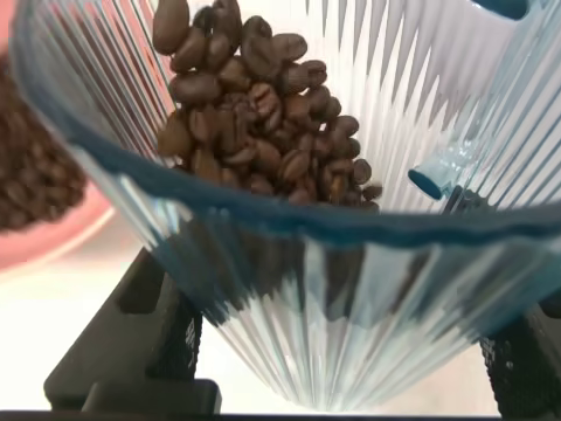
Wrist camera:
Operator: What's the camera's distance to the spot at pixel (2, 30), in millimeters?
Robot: 195
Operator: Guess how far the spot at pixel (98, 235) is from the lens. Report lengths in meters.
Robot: 0.224
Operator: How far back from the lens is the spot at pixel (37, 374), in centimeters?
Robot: 20.4
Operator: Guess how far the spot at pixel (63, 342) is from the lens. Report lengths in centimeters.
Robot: 21.0
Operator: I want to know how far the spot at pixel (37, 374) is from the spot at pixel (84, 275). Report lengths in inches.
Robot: 2.1
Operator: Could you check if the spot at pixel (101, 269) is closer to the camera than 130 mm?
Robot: no
